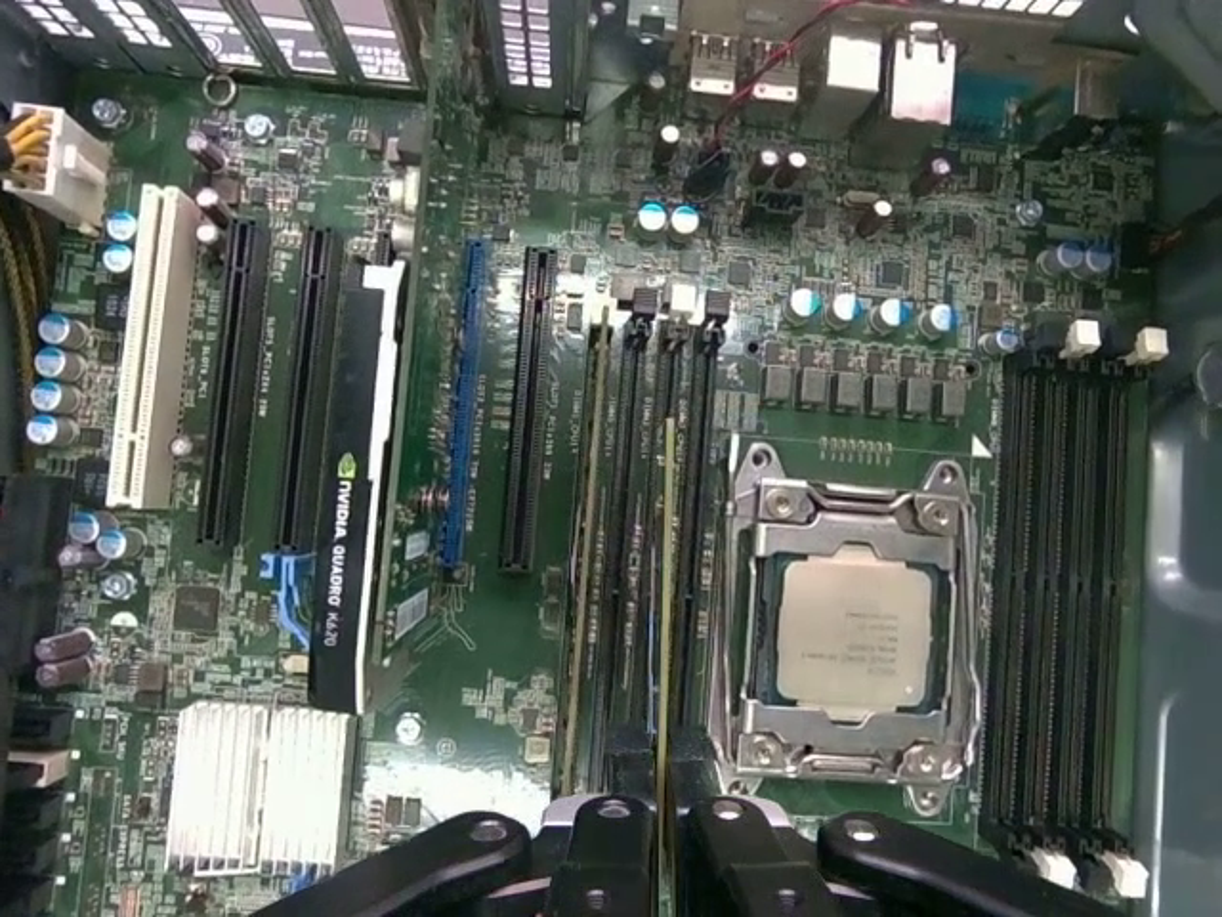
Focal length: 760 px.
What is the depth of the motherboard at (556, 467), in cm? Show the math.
True size ≈ 31.3 cm
Endpoints: (56, 477), (1144, 457)
Size in pixels = √((1144 − 56)² + (477 − 457)²) = 1088 px
Distance = focal length × true size ÷ size in pixels = 760 × 31.3 ÷ 1088 = 21.9 cm
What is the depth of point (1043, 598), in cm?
22.0
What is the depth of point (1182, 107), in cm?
22.1
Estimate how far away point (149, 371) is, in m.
0.196
